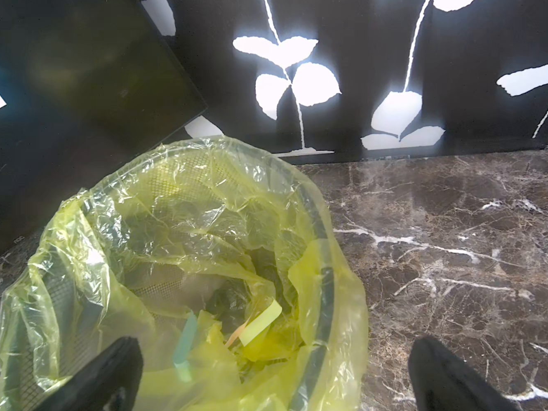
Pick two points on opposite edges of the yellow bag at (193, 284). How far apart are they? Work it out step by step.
Physical size ≈ 26.0 cm
Opposite edges: (11, 284), (362, 284)
Apparent size = 362 − 11 = 351 px
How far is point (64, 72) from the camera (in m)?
0.28
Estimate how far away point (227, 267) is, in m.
0.35
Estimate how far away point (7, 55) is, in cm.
24.9
